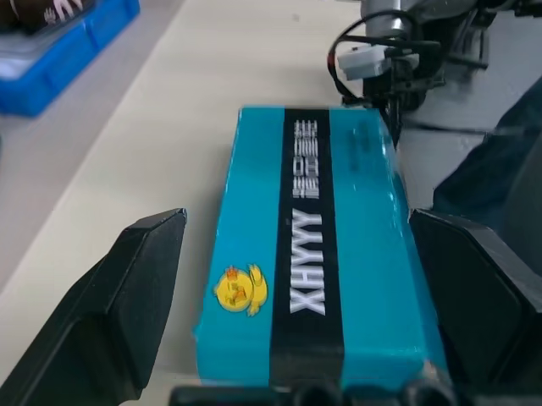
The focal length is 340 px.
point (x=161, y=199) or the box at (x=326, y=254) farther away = point (x=161, y=199)
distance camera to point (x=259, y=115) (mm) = 311
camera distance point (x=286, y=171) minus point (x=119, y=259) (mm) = 200
